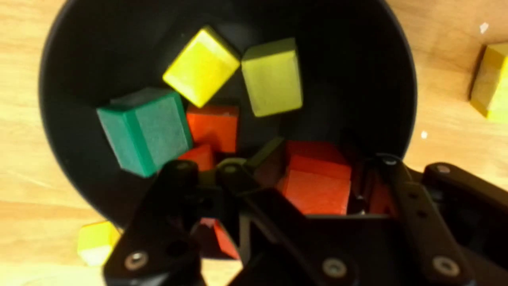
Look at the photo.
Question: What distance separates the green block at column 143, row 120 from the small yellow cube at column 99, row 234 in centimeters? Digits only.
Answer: 13.2

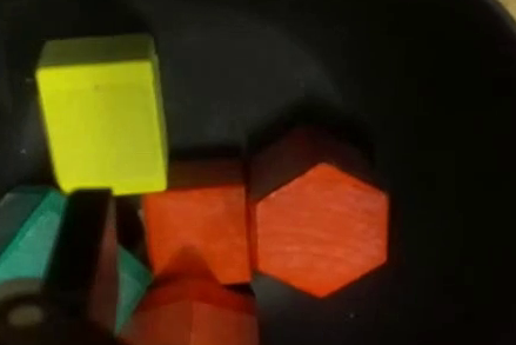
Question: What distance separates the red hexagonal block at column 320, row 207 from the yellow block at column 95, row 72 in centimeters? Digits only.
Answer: 6.5

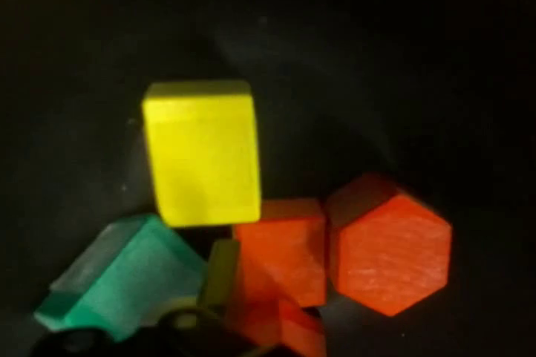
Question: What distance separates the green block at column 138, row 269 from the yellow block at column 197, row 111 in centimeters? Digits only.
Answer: 5.3

